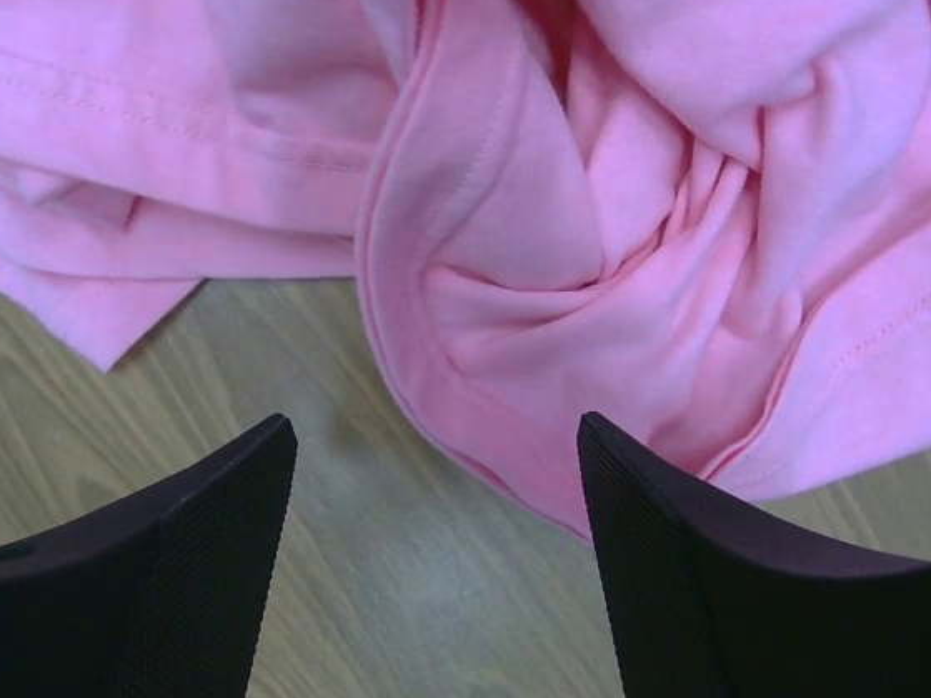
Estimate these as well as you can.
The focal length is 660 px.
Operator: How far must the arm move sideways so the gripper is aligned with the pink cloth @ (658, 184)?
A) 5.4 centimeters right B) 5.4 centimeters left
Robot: A
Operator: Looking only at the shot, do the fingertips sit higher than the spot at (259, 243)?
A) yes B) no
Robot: B
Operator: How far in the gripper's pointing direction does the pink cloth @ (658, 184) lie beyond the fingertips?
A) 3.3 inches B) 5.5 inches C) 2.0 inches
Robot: C
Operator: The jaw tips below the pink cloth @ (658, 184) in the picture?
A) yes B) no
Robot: A
